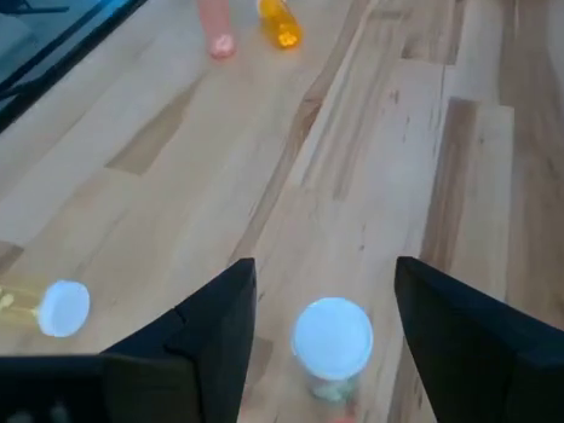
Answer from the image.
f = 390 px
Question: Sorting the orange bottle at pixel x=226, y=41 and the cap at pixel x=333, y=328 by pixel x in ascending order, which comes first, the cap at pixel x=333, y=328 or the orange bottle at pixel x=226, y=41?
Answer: The orange bottle

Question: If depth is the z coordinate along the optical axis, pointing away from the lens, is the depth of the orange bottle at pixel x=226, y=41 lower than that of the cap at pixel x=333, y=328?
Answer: No

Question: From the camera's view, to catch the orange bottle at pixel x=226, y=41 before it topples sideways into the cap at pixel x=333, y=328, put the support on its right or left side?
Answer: Right

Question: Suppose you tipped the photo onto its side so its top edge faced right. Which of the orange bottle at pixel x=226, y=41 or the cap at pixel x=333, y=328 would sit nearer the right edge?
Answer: The orange bottle

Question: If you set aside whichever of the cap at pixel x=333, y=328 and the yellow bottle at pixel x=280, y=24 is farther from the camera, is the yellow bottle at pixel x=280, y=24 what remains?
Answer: No

